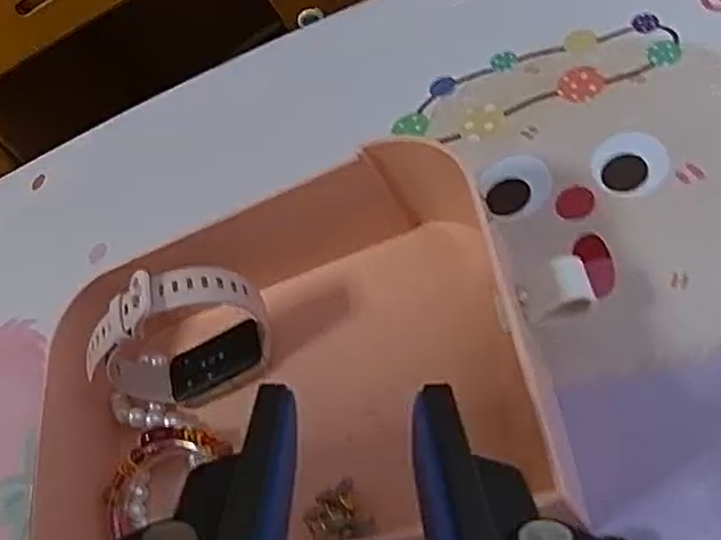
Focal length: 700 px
Question: How much is the width of the white-strap smartwatch located at column 156, row 376? In mm, please.
Answer: 68 mm or so.

Question: Give me the depth of the peach-coloured rectangular tray located at column 378, row 273. In mm, please.
Answer: Around 266 mm.

